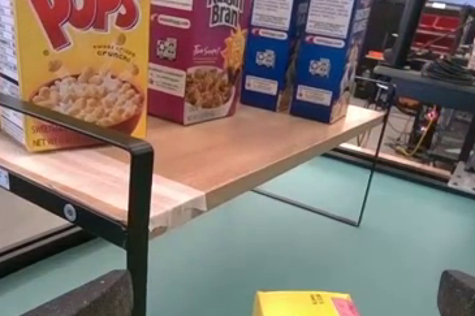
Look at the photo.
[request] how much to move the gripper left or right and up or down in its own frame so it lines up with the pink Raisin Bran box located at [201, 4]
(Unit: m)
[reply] Left by 0.044 m and up by 0.093 m.
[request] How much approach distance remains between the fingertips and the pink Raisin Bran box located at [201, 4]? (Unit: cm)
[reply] About 21.8 cm.
